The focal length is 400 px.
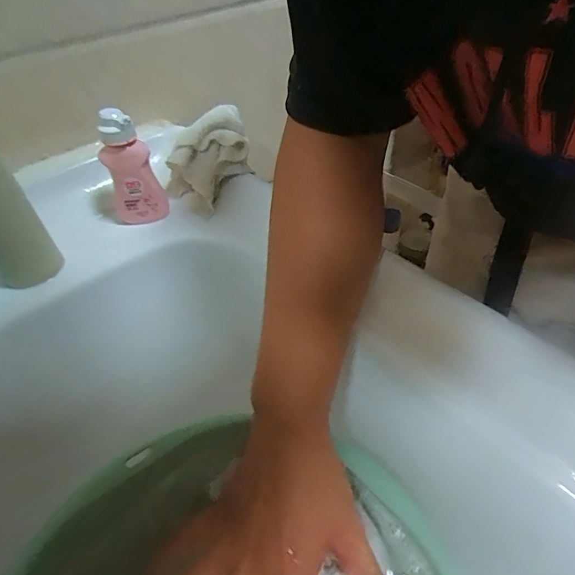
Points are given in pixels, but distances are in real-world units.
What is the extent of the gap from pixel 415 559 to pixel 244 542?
4.23 inches

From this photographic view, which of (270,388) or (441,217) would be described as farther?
(441,217)

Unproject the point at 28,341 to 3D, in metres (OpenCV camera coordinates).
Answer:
(-0.216, 0.045, 0.336)

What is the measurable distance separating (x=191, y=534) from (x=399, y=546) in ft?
0.459

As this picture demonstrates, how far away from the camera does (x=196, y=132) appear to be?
0.433 metres

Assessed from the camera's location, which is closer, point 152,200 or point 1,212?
point 1,212

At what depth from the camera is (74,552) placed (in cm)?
25.0

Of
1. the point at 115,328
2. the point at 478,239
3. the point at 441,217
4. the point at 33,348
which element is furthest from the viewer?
the point at 441,217

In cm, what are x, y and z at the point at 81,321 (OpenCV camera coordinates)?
(-18.6, 3.0, 36.4)

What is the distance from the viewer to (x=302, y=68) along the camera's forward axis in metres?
0.278

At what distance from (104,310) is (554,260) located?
1.518 feet

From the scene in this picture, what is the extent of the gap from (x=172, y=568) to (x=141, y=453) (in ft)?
0.251

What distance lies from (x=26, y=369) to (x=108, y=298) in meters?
0.088

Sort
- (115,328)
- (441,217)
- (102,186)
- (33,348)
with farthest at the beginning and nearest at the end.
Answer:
1. (441,217)
2. (102,186)
3. (115,328)
4. (33,348)

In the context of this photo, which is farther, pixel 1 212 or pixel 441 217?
pixel 441 217

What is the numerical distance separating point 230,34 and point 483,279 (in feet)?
1.398

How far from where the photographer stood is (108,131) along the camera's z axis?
1.162ft

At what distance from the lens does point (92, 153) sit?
17.36 inches

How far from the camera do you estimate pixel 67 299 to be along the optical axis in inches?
13.82

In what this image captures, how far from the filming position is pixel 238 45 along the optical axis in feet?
1.632

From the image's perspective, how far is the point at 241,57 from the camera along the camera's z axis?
510mm

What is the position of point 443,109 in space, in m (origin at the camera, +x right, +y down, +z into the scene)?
(0.102, -0.117, 0.263)

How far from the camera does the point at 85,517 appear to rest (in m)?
0.258
